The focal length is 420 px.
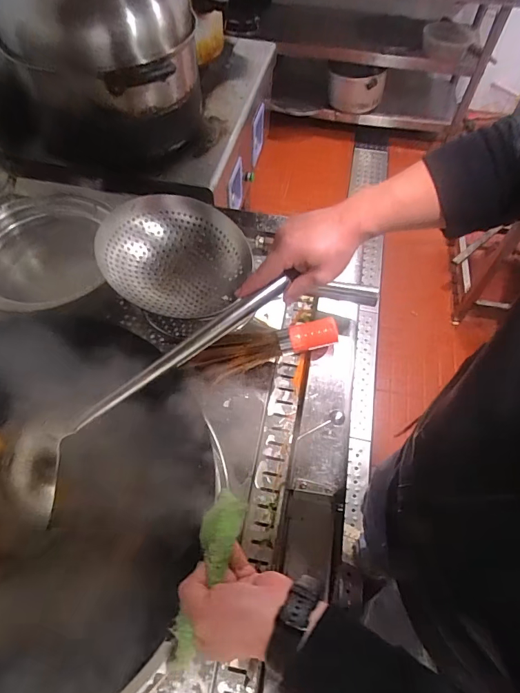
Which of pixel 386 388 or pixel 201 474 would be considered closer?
pixel 201 474

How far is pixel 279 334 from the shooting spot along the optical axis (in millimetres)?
709

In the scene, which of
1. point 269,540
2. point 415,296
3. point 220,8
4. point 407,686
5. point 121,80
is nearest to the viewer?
point 407,686

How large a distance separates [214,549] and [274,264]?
0.289 m

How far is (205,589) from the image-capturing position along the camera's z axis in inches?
13.50

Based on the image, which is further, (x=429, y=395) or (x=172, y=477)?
(x=429, y=395)

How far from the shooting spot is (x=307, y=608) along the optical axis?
32.4cm

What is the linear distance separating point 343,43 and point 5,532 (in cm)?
264.9

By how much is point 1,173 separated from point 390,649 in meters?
1.134

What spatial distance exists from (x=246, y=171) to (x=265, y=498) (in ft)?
3.731

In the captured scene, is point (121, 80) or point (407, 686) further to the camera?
point (121, 80)

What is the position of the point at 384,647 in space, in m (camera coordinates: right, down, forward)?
(0.101, 0.245, 0.337)

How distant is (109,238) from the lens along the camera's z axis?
0.764m

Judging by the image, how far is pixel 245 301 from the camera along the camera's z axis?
0.474m

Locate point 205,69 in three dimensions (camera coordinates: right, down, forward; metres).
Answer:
(-0.165, -0.848, 1.268)

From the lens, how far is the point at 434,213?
1.407ft

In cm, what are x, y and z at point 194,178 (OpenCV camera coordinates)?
(-19.2, -48.8, 120.7)

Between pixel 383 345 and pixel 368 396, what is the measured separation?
28.2 cm

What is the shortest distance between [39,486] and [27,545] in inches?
5.16

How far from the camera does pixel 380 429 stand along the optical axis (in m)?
1.558

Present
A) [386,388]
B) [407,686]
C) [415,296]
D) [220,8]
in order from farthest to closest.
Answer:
[415,296] → [386,388] → [220,8] → [407,686]

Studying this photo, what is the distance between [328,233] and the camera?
0.441 meters

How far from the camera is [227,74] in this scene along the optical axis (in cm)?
137.0
